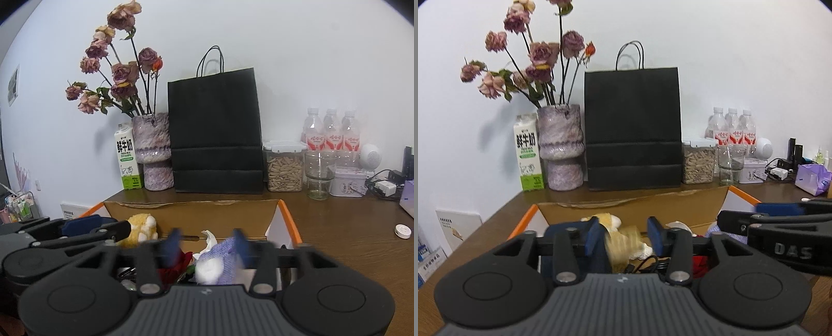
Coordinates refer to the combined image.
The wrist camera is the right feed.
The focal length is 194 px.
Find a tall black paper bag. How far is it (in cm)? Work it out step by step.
Position in the image: (632, 127)
Opposite edges: (585, 130), (681, 126)
Size in pixels = sqrt((681 - 585)**2 + (130 - 126)**2) = 96 px
Physical size ~ 25.2 cm
Distance = focal length * physical size / size in pixels = 194 * 25.2 / 96 = 50.9 cm
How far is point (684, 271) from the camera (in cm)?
6.2
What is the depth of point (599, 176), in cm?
51.9
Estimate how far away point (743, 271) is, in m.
0.054
